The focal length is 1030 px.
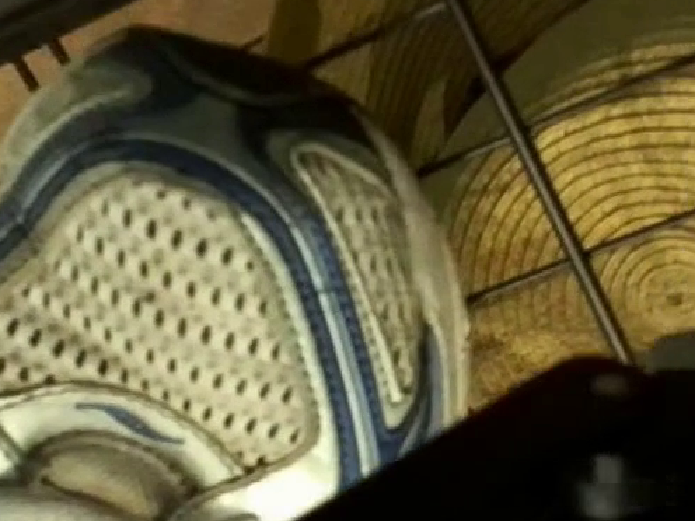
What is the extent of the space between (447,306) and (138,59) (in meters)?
0.073

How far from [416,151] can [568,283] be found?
0.113 m

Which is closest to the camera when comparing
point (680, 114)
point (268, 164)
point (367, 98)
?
point (268, 164)

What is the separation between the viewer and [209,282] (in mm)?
173

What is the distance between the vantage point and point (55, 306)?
18.2 centimetres

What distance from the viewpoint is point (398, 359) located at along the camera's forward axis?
0.187 meters

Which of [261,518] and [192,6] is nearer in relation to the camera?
[261,518]

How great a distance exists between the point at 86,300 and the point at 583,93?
0.447 feet

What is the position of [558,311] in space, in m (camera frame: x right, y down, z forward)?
(0.060, 0.015, 0.289)

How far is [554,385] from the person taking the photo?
0.387 feet

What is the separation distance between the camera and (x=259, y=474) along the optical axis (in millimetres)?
191

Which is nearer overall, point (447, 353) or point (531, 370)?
point (447, 353)

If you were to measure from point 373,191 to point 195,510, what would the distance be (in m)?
0.066

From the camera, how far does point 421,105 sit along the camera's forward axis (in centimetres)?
37.2

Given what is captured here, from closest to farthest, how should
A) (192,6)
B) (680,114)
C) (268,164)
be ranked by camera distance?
(268,164), (680,114), (192,6)

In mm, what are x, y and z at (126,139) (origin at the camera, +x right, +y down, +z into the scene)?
(-33, -19, 166)

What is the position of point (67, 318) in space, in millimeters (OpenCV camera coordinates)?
(-45, 9, 183)

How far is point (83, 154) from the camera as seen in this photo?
6.66 inches

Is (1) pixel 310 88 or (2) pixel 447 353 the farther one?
(2) pixel 447 353

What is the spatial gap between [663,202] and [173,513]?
0.142 metres

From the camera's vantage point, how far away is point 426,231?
0.636ft

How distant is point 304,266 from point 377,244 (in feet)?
0.046

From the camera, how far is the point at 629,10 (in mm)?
279
